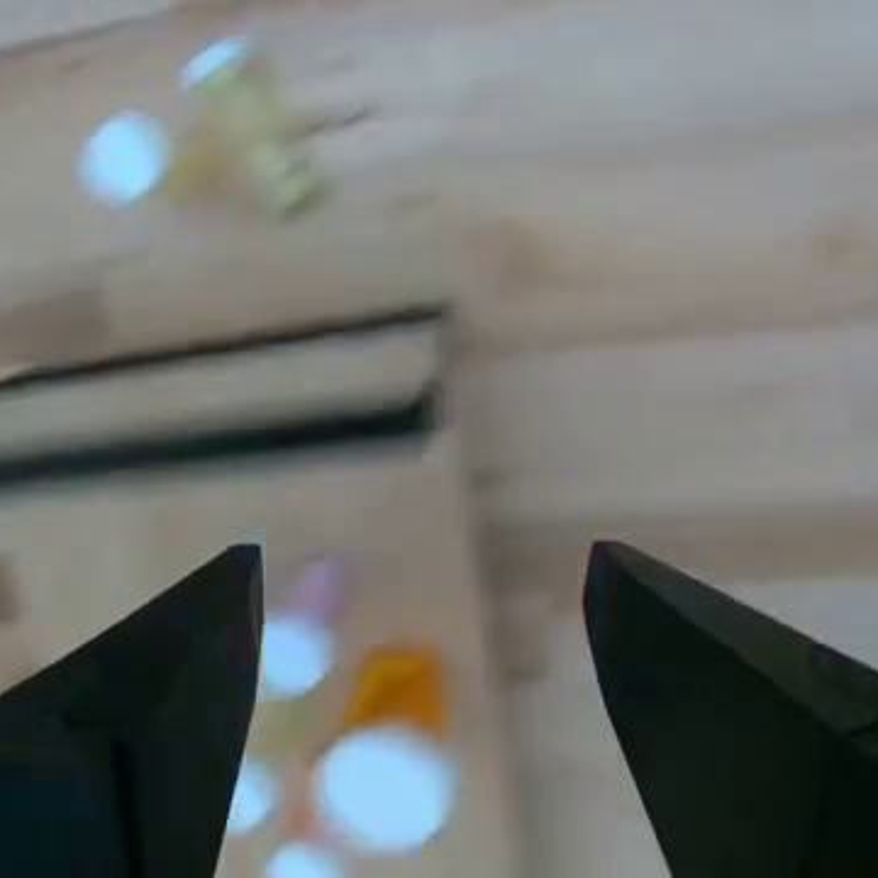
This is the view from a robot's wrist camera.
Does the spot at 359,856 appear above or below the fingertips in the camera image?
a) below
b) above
a
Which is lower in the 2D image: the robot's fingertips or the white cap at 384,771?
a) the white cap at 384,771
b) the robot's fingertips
a
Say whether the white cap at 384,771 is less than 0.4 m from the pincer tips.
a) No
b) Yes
b
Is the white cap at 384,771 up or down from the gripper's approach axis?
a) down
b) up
a
